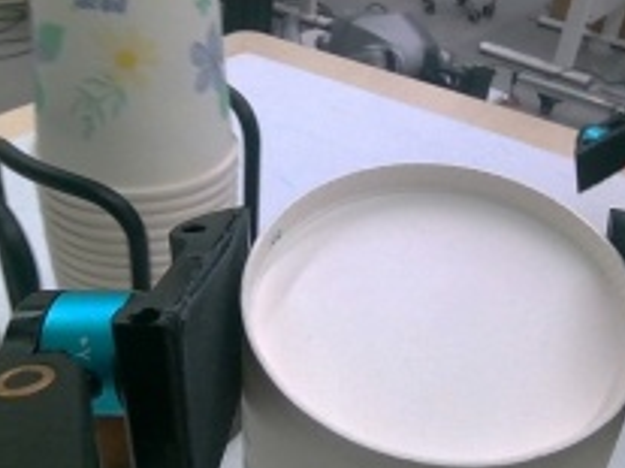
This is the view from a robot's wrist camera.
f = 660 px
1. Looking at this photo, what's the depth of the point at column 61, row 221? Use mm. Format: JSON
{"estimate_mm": 233}
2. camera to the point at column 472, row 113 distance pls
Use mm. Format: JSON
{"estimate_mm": 629}
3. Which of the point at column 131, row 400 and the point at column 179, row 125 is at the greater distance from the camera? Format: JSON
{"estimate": "point at column 179, row 125"}
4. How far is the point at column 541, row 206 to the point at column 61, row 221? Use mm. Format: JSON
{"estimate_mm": 181}
